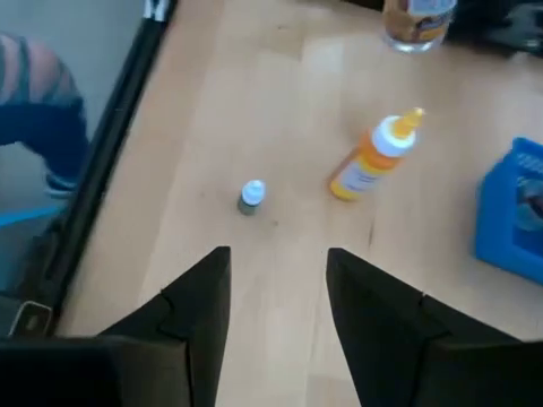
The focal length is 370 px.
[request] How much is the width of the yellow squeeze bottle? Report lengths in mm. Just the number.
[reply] 31
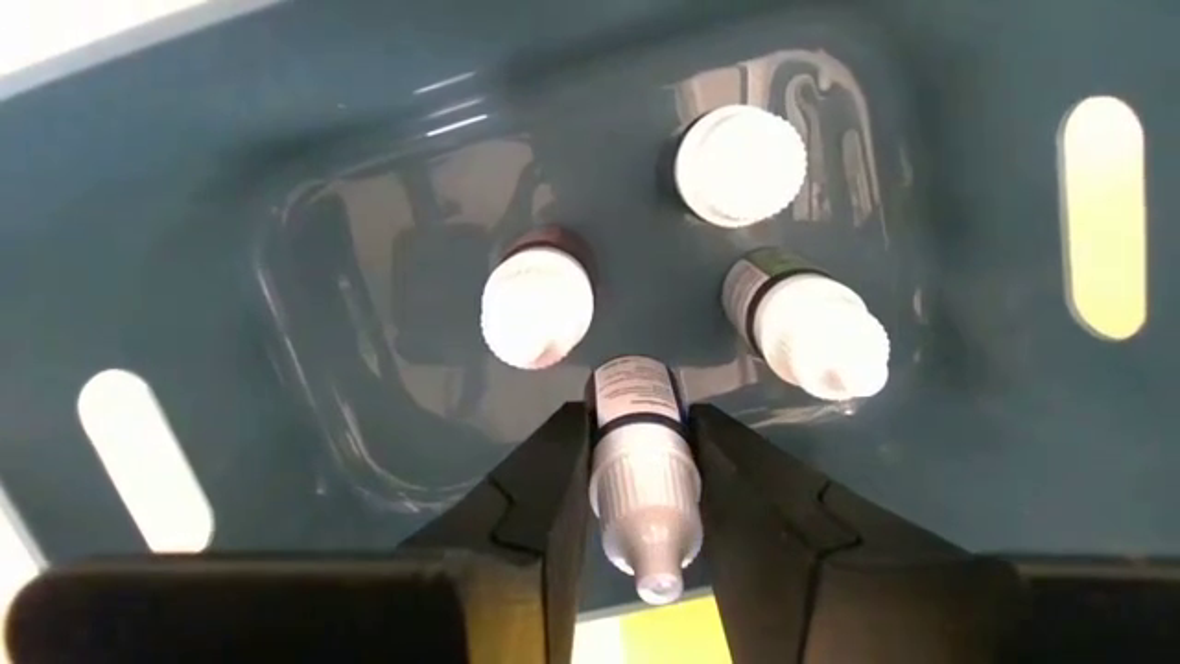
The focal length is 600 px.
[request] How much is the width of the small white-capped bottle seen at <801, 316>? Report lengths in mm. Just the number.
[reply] 17
